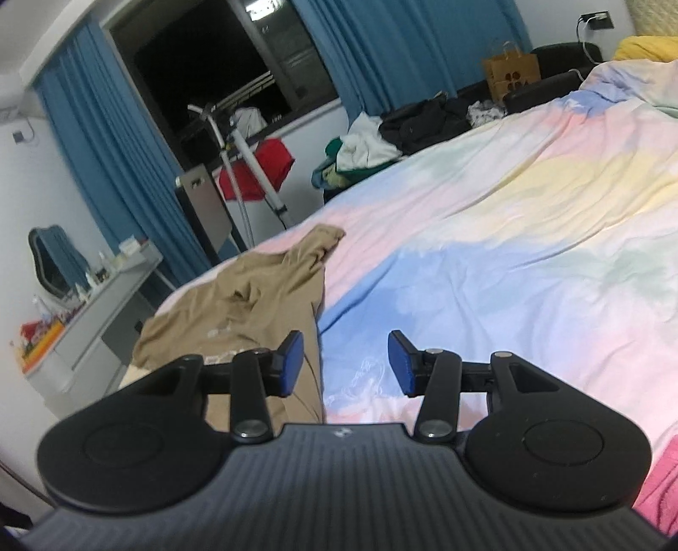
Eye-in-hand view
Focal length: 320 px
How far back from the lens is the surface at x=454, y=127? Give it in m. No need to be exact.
1.18 m
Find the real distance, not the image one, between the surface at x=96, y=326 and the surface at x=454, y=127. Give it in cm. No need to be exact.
184 cm
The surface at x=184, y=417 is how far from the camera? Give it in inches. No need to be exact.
2 in
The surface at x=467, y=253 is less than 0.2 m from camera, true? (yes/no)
no
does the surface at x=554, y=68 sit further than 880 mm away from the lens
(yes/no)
yes
